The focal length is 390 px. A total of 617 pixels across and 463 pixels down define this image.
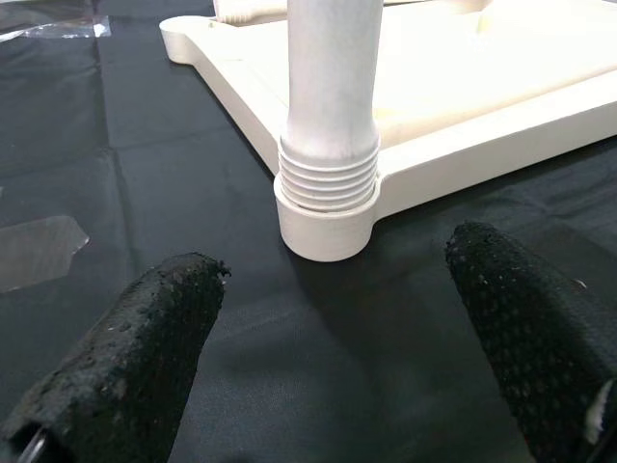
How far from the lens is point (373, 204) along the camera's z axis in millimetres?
201

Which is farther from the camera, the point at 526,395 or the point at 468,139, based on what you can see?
the point at 468,139

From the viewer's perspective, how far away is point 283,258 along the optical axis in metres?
0.222

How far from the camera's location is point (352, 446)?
0.151 meters

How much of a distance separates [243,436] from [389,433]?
5.8 centimetres

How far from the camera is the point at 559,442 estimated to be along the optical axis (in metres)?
0.064

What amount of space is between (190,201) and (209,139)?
3.13 inches

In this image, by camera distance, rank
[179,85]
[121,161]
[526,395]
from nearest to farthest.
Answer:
[526,395]
[121,161]
[179,85]

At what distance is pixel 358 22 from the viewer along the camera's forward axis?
0.139 meters

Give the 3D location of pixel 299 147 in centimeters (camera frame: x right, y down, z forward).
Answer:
(-0.6, -3.7, 17.2)

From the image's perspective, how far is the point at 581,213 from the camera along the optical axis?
243mm

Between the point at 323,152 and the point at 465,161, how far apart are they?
4.05 inches

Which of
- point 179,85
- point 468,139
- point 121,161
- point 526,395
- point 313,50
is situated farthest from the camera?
point 179,85

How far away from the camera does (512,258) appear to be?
80 mm

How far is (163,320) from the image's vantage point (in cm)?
6.9

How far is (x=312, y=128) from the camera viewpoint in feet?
0.542

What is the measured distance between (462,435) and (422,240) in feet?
0.346

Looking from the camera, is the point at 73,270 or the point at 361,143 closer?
the point at 361,143

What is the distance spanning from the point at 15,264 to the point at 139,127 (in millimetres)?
160

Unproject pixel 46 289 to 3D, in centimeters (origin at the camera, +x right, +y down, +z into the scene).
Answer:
(-14.1, 3.1, 20.6)

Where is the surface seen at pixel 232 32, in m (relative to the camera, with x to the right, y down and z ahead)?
(-0.074, -0.185, 0.361)

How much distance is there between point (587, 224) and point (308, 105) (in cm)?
19.1

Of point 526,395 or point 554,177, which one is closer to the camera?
point 526,395
